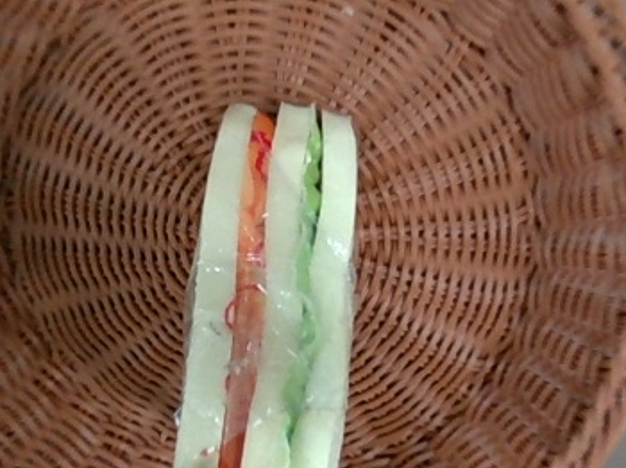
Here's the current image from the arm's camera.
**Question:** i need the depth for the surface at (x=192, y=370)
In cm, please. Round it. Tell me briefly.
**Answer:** The camera is separated from the surface at (x=192, y=370) by 20 centimetres.

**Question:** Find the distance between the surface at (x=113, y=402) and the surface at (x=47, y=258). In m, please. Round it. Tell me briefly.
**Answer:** The distance from the surface at (x=113, y=402) to the surface at (x=47, y=258) is 0.07 metres.

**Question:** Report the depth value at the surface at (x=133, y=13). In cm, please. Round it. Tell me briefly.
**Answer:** From where the picture was taken, the surface at (x=133, y=13) is about 27 centimetres away.

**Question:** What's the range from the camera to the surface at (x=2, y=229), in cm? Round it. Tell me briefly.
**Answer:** The depth of the surface at (x=2, y=229) is 30 centimetres.

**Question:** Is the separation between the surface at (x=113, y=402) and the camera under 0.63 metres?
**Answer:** yes

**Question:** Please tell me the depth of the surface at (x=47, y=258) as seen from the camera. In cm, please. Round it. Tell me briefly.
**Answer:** Looking through the camera, the surface at (x=47, y=258) is about 29 centimetres away.

